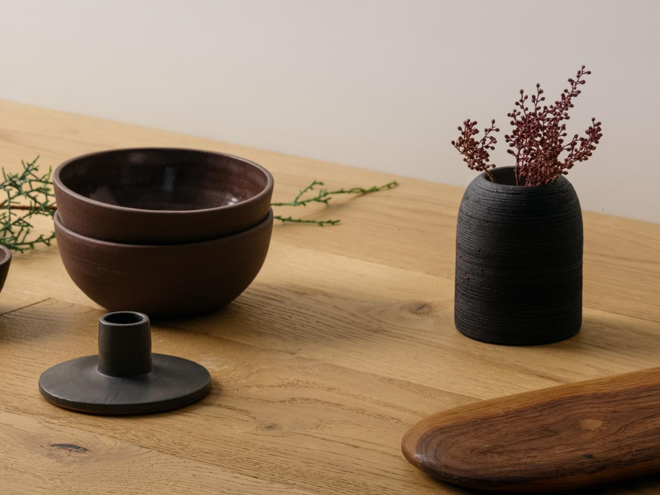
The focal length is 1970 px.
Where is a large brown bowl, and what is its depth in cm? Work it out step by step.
Location: (161, 194)
Edges: (55, 194), (269, 194)
Span in the image = 269 - 55 = 214 px
Real span ≈ 16.2 cm
Depth = focal length × real span / span in the image = 1970 × 16.2 / 214 = 149.1 cm
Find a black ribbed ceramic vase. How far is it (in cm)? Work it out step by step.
Location: (519, 260)
Edges: (509, 166), (519, 345)
Span in the image = √((519 - 509)² + (345 - 166)²) = 179 px
Real span ≈ 12.4 cm
Depth = focal length × real span / span in the image = 1970 × 12.4 / 179 = 136.5 cm
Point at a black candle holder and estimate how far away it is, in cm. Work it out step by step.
Location: (124, 373)
Edges: (38, 378), (208, 371)
Span in the image = √((208 - 38)² + (378 - 371)²) = 170 px
Real span ≈ 11.2 cm
Depth = focal length × real span / span in the image = 1970 × 11.2 / 170 = 129.8 cm
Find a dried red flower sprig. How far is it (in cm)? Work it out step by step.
Location: (534, 137)
Edges: (463, 158), (597, 120)
Span in the image = √((597 - 463)² + (158 - 120)²) = 139 px
Real span ≈ 9.5 cm
Depth = focal length × real span / span in the image = 1970 × 9.5 / 139 = 134.6 cm
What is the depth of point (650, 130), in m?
1.752
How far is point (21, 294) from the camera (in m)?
1.517
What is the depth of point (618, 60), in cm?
173.0
